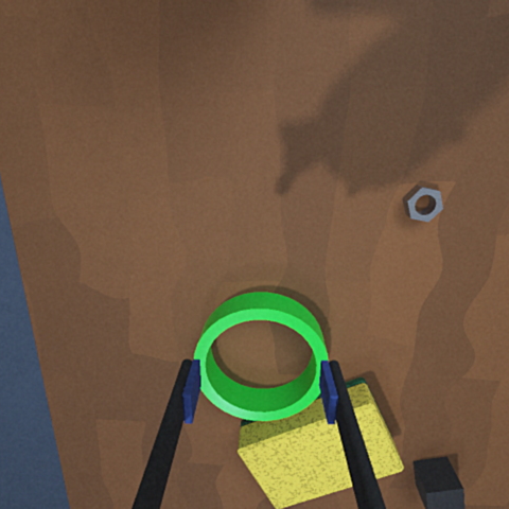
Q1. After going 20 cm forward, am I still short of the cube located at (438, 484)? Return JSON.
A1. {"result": false}

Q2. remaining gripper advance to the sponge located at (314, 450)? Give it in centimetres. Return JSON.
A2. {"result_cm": 10.5}

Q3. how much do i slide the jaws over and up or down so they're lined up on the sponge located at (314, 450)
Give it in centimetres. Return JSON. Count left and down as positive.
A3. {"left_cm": -3.8, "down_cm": 14.9}

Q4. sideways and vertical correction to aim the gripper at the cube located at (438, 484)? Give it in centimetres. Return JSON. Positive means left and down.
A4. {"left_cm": -13.8, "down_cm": 19.0}

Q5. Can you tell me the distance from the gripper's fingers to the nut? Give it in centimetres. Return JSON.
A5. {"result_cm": 16.5}

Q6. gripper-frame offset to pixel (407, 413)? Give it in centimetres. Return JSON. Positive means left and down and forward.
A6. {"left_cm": -11.6, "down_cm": 14.2, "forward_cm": 13.3}

